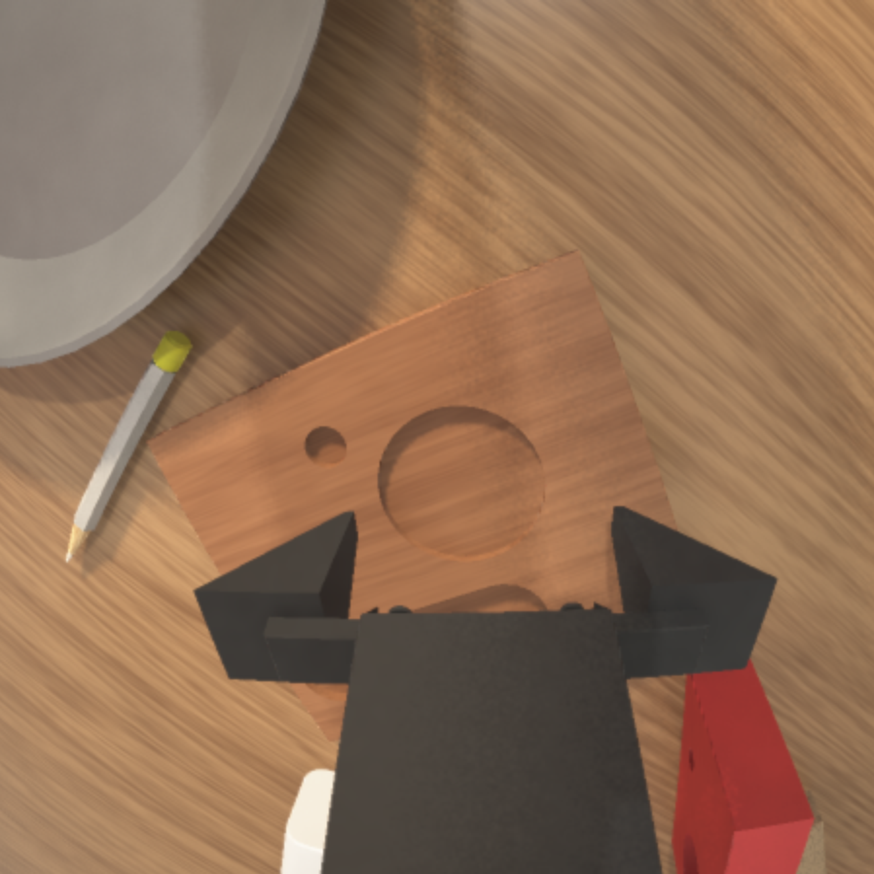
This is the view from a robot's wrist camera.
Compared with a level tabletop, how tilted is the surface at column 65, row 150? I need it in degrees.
0
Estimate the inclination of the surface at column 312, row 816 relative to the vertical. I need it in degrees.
0
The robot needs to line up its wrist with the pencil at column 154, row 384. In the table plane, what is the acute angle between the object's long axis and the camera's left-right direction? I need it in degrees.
52
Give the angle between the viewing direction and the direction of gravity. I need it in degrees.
20
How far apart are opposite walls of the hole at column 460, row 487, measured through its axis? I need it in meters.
0.05
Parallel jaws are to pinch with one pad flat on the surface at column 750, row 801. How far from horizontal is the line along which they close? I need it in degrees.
0
